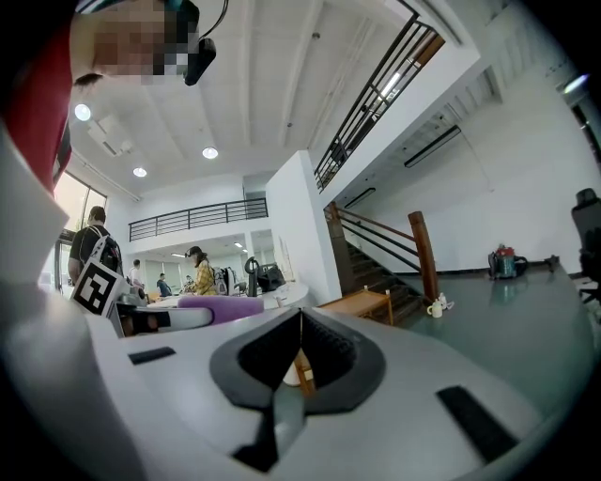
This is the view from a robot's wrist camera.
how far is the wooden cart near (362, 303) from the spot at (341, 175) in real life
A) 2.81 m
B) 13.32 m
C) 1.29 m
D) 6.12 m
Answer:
A
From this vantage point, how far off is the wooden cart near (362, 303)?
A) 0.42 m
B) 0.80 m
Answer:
B
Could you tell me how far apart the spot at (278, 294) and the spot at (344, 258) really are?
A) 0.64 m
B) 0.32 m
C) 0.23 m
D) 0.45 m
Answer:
A
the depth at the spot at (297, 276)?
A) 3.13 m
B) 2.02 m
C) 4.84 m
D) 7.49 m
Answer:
B
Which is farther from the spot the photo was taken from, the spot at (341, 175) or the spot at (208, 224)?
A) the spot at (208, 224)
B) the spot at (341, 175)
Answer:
A
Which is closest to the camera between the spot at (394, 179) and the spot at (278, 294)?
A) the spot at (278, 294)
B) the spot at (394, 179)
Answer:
A
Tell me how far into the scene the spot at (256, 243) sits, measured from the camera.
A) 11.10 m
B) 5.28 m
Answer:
B
